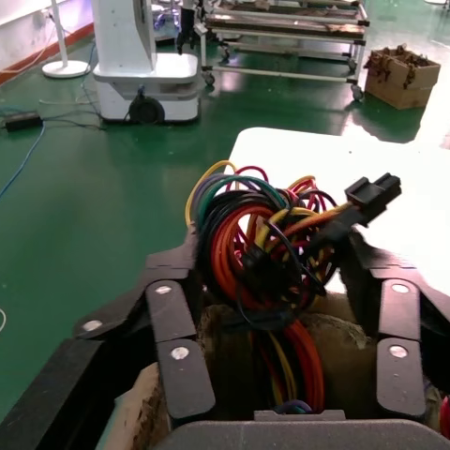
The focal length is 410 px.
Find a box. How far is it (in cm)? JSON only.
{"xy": [404, 74], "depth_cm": 267.8}
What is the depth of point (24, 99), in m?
2.732
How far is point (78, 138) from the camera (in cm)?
236.2
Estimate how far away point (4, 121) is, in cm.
242.3
